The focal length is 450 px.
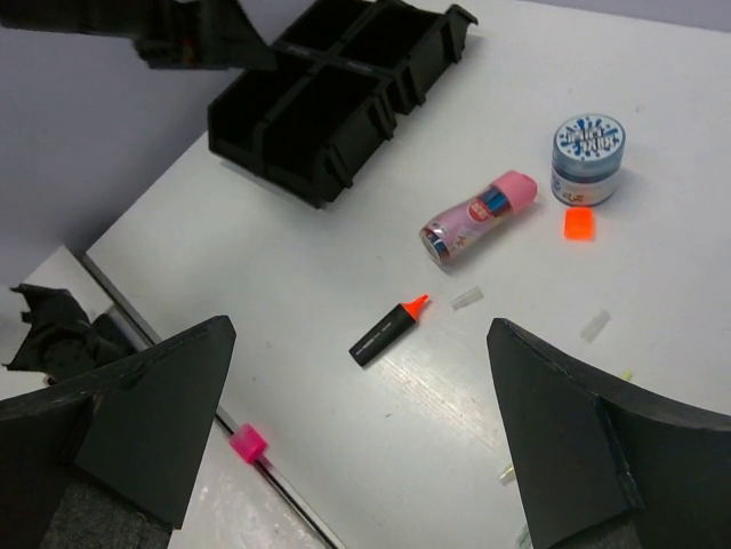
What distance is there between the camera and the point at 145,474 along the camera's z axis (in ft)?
0.312

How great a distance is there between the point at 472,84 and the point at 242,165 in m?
0.337

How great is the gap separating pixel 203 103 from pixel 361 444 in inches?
25.29

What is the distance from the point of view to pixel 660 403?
0.078 m

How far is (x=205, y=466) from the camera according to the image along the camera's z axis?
0.457 metres

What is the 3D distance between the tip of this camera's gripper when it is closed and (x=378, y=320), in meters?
0.333

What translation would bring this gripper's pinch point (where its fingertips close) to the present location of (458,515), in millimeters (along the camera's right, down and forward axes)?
(75, 184, 222)

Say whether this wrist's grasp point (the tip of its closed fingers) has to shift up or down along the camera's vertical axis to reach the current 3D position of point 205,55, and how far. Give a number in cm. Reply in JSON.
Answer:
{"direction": "up", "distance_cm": 19.4}

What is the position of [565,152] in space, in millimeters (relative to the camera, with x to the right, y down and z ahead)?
(182, -113, 427)

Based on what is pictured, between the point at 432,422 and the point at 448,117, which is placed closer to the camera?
the point at 432,422

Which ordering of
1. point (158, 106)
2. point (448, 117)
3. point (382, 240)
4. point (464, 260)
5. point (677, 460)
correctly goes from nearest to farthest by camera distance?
point (677, 460) → point (464, 260) → point (382, 240) → point (448, 117) → point (158, 106)

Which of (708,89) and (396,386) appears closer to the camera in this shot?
(396,386)

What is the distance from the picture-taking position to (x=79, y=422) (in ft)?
0.243

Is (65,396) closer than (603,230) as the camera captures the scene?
Yes

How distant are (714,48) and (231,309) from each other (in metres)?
0.648

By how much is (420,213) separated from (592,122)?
200 millimetres

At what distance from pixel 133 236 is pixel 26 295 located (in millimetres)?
254

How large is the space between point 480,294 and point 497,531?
211 millimetres

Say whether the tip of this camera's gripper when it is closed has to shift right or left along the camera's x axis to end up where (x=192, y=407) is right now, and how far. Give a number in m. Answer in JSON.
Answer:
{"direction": "left", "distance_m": 0.043}

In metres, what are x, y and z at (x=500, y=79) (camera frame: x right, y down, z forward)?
(0.168, -0.257, 0.597)

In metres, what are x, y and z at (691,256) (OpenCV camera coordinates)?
(0.293, -0.014, 0.412)

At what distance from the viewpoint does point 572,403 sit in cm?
8.5

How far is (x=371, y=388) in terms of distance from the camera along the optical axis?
0.447 meters

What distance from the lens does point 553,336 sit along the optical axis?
41.6 cm

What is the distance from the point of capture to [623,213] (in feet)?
1.487

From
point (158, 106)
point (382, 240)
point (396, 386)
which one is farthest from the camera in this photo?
point (158, 106)

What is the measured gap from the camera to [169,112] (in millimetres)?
739
